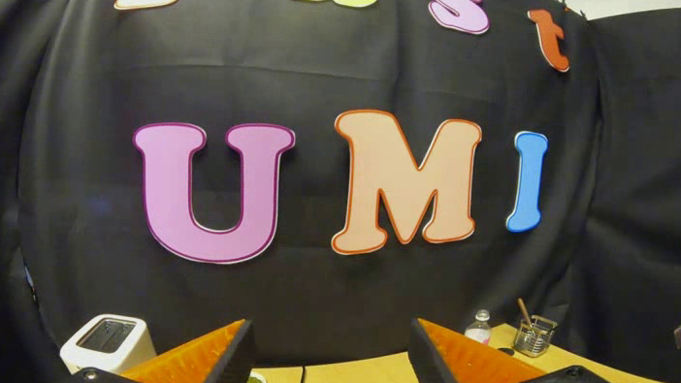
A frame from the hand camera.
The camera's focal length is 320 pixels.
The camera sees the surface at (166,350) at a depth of 53.0 centimeters.
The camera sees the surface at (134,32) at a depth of 45.9 centimeters.
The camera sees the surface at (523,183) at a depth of 68.0 centimeters.
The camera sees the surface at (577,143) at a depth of 73.4 centimeters.
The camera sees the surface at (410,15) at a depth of 58.2 centimeters.
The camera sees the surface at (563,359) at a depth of 49.6 centimeters.
